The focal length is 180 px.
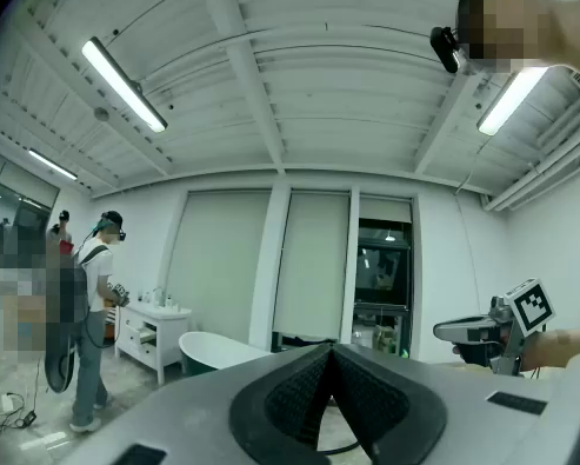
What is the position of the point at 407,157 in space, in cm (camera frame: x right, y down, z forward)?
(137.0, -97.2, 180.9)

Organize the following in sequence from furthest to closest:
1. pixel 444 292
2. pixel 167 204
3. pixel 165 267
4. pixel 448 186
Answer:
pixel 167 204 > pixel 165 267 > pixel 448 186 > pixel 444 292

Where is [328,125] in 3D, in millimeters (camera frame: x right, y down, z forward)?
(369, -1156, 1760)

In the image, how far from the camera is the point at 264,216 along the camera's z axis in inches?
97.28

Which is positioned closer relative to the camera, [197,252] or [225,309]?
[225,309]

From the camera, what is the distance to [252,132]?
2.035m

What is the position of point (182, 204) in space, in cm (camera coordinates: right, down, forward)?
(-176.0, -49.0, 283.2)

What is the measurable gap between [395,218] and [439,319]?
135.1 centimetres

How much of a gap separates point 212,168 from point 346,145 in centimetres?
182.7

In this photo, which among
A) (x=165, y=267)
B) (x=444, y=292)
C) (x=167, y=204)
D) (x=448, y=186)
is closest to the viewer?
(x=444, y=292)

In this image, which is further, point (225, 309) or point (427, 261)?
point (225, 309)

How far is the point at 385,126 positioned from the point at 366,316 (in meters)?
2.156

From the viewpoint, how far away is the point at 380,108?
55.47 inches

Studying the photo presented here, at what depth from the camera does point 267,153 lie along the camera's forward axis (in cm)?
232.8

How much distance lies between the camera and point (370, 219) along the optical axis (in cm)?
217.3

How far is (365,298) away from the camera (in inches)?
74.92

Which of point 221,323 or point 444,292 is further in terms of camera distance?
point 221,323

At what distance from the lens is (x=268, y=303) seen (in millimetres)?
1880

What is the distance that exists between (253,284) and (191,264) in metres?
1.049

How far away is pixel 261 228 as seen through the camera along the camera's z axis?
7.909 ft

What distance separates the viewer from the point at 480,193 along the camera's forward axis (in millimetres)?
1633

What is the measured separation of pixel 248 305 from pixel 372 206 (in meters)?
2.029

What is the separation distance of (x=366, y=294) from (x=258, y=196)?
2.002m
